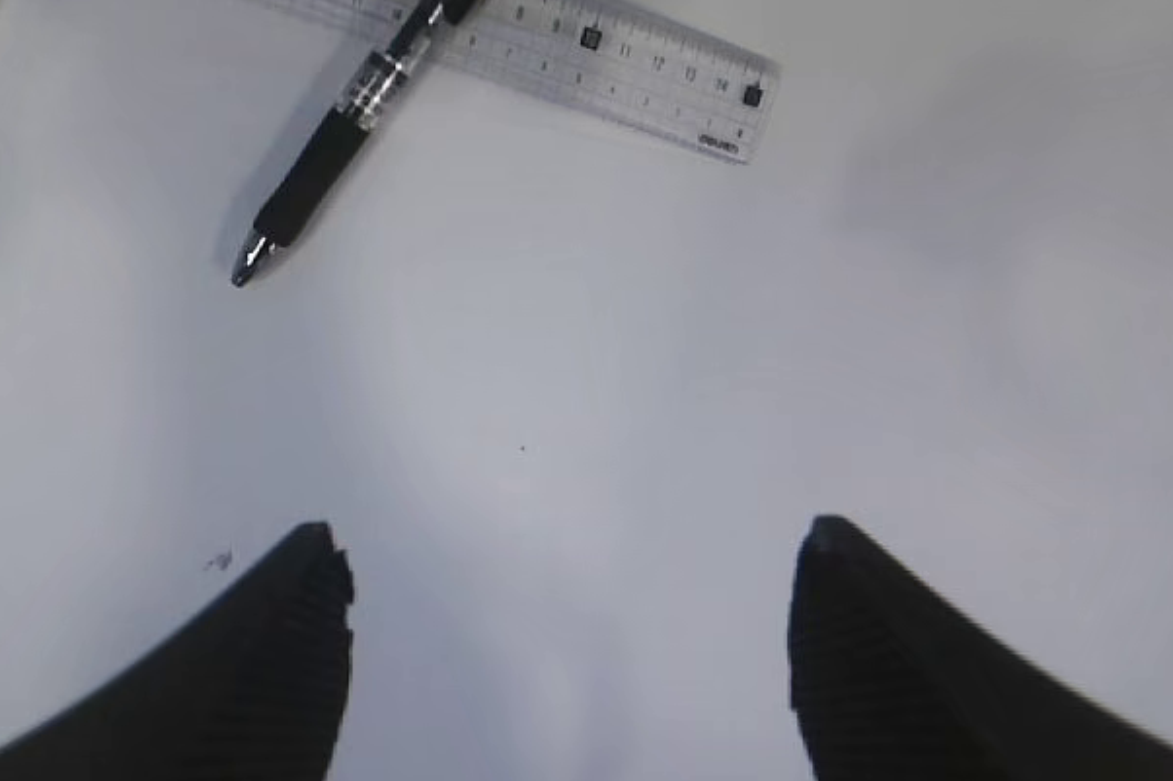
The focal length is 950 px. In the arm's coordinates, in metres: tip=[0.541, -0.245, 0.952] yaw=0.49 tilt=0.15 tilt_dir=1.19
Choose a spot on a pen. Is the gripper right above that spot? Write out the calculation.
Pen: at (349, 104)
Going straight down, the gripper lands at: (487, 256)
Offset right in the picture ≈ -0.035 m
Offset up in the picture ≈ 0.043 m
Picture right, in the arm's axes = (cos(yaw), sin(yaw)) = (cos(0.49), sin(0.49)) = (0.882, 0.471)
Picture up, in the arm's axes = (-sin(yaw), cos(yaw)) = (-0.471, 0.882)
Move = offset right × picture right + offset up × picture up = -0.035 × (0.882, 0.471) + 0.043 × (-0.471, 0.882) = (-0.051, 0.021) m
New position = tip + move = (0.541, -0.245) + (-0.051, 0.021) = (0.490, -0.224) m
Distance to move = √((-0.051)² + 0.021²) = 0.055 m
Lined up (within 0.02 m)? 0.055 ≥ 0.02, so no
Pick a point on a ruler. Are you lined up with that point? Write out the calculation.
Ruler: at (474, 22)
Going straight down, the gripper lands at: (487, 256)
Offset right in the picture ≈ -0.001 m
Offset up in the picture ≈ 0.063 m
Picture right, in the arm's axes = (cos(yaw), sin(yaw)) = (cos(0.49), sin(0.49)) = (0.882, 0.471)
Picture up, in the arm's axes = (-sin(yaw), cos(yaw)) = (-0.471, 0.882)
Move = offset right × picture right + offset up × picture up = -0.001 × (0.882, 0.471) + 0.063 × (-0.471, 0.882) = (-0.031, 0.055) m
New position = tip + move = (0.541, -0.245) + (-0.031, 0.055) = (0.510, -0.190) m
Distance to move = √((-0.031)² + 0.055²) = 0.063 m
Lined up (within 0.02 m)? 0.063 ≥ 0.02, so no
